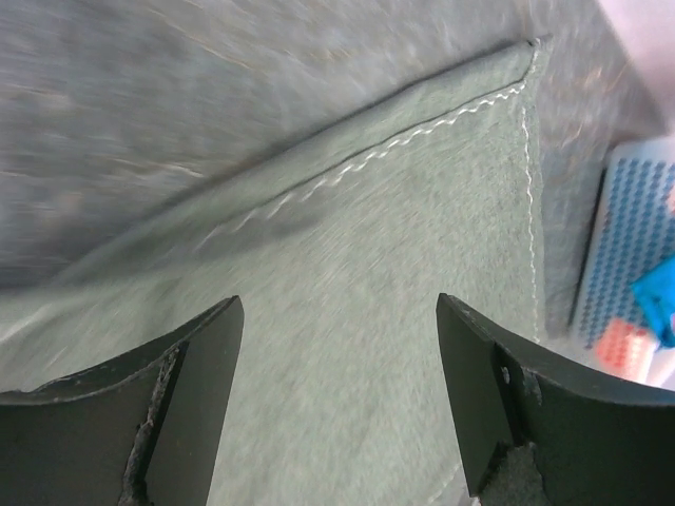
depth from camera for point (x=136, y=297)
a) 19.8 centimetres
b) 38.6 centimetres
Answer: a
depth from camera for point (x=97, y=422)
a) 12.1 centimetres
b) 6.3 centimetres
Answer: b
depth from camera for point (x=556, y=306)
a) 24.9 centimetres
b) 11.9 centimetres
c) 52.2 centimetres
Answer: c
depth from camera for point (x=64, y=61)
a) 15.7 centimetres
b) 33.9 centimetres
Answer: a
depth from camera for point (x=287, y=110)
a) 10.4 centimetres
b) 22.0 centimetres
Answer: b
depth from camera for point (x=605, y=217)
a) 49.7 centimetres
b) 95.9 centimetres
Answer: a
